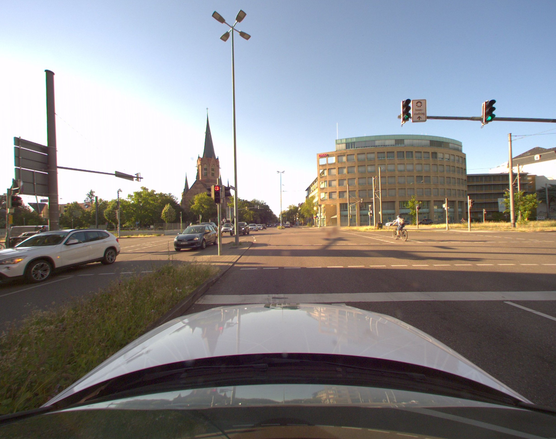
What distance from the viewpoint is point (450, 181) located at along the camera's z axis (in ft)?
215

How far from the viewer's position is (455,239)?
1465 centimetres

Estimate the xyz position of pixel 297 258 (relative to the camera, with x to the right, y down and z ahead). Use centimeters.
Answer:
(82, 154, 888)

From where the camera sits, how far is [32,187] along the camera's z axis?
1349 centimetres

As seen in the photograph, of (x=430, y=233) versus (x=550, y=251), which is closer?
(x=550, y=251)

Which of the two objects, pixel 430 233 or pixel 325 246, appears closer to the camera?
pixel 325 246

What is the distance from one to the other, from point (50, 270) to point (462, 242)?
1919cm

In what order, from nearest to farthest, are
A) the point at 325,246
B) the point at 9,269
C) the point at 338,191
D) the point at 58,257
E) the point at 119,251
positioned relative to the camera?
the point at 9,269
the point at 58,257
the point at 119,251
the point at 325,246
the point at 338,191

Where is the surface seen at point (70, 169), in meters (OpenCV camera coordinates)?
(-14.40, -3.44, 15.25)

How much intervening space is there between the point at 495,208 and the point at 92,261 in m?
108

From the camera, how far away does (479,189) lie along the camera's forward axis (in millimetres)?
76087

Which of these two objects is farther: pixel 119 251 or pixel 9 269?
pixel 119 251

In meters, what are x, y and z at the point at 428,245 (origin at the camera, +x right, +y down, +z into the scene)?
(8.12, 1.41, 11.75)

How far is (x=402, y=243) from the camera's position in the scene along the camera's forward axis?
507 inches

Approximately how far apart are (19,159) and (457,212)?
3482 inches

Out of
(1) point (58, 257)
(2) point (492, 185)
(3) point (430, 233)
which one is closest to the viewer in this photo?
(1) point (58, 257)

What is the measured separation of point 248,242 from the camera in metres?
14.6

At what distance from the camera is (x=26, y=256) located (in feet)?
21.3

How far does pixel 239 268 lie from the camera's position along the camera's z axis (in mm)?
7276

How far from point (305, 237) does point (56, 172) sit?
1812cm

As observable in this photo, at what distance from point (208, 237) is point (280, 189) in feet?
142

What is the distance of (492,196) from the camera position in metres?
76.1

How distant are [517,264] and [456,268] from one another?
247 centimetres
